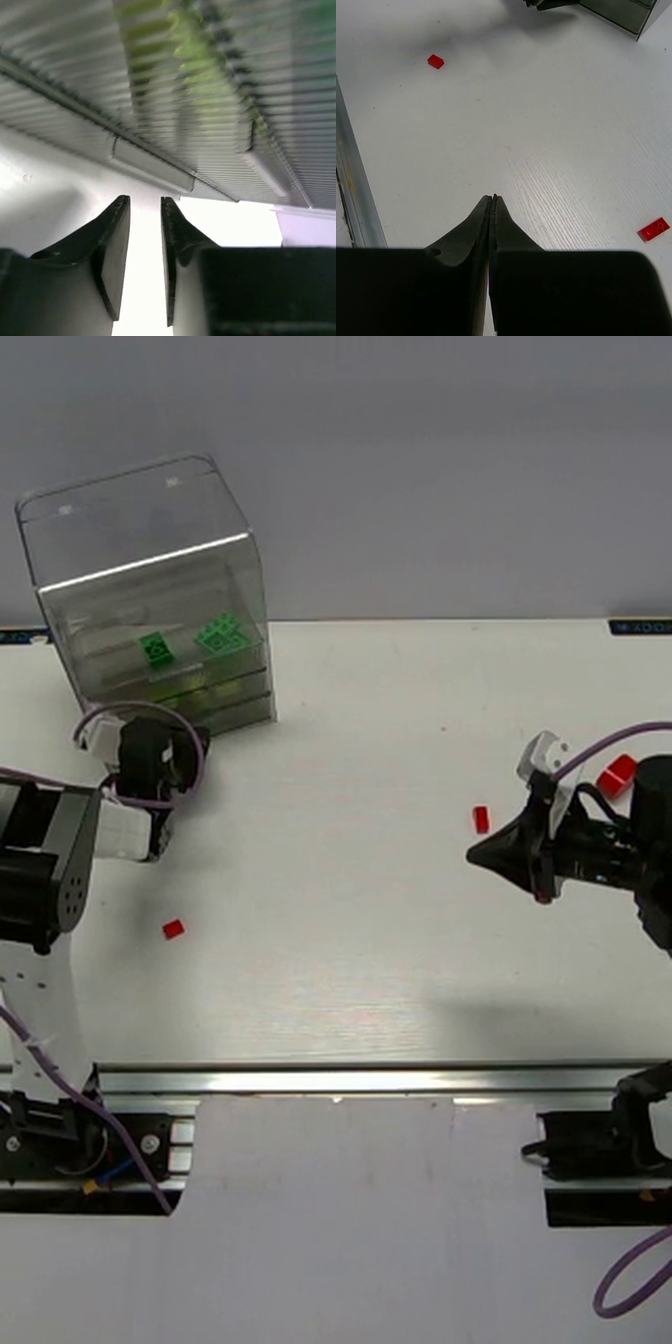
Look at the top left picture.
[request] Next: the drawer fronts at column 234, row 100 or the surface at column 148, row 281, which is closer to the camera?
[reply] The drawer fronts at column 234, row 100
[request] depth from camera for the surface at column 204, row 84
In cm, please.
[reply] 6.6 cm
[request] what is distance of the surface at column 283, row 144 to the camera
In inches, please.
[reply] 3.7 in
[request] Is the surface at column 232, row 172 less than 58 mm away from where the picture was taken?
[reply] No
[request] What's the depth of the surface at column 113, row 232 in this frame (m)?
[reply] 0.094 m
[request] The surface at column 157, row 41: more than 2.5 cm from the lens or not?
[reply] Yes
